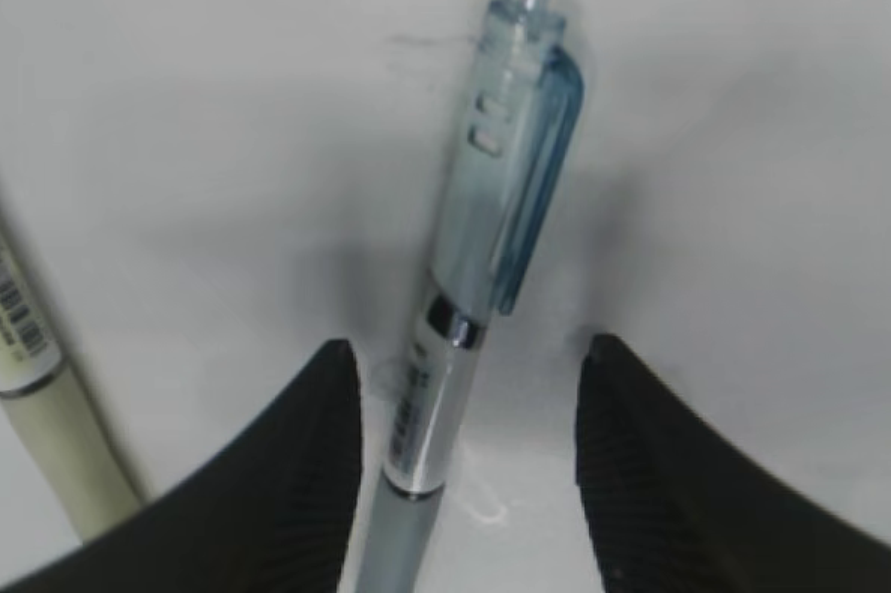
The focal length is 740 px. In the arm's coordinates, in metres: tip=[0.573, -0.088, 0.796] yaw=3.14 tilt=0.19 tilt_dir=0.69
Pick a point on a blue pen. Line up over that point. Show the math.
Blue pen: pixel (483, 234)
Going straight down, the gripper lands at: (463, 359)
Gap right in the picture ~ 0.003 m
Gap up in the picture ~ 0.024 m
Picture right, in the arm's axes = (cos(yaw), sin(yaw)) = (cos(3.14), sin(3.14)) = (-1.000, 0.002)
Picture up, in the arm's axes = (-sin(yaw), cos(yaw)) = (-0.002, -1.000)
Move = gap right * picture right + gap up * picture up = 0.003 * (-1.000, 0.002) + 0.024 * (-0.002, -1.000) = (-0.003, -0.024) m
New position = tip + move = (0.573, -0.088) + (-0.003, -0.024) = (0.570, -0.112) m
Length of the move = sqrt((-0.003)**2 + (-0.024)**2) = 0.024 m
Lined up already (within 0.02 m)? 0.024 >= 0.02, so no
